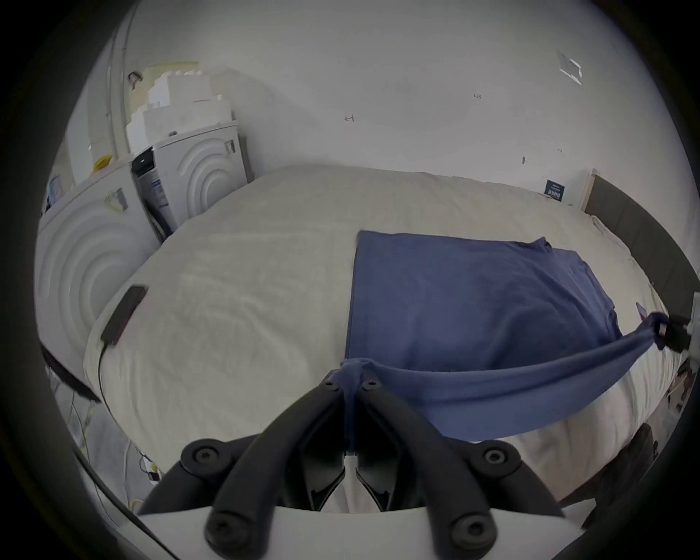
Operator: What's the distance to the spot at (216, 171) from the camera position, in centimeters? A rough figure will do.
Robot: ~75 cm.
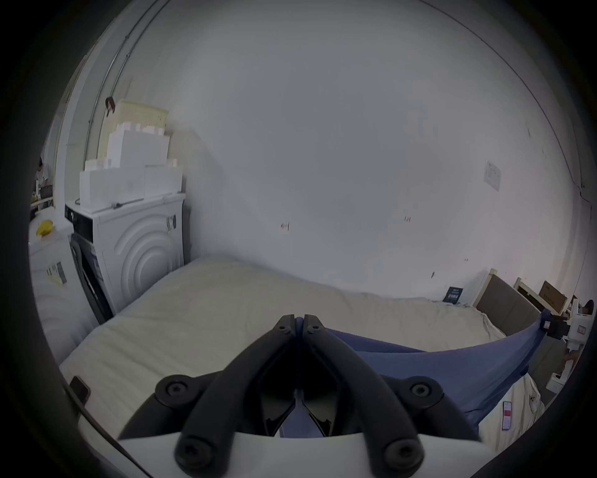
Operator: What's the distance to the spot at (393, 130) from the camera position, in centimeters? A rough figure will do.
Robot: ~71 cm.
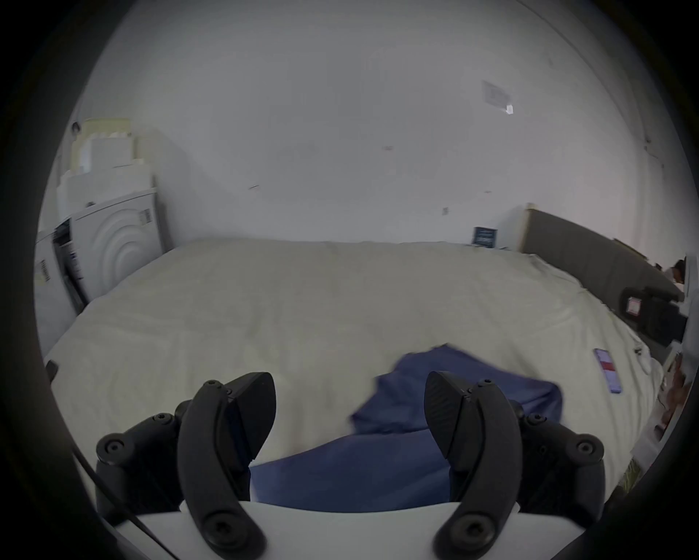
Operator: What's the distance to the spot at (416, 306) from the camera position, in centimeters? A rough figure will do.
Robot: ~46 cm.
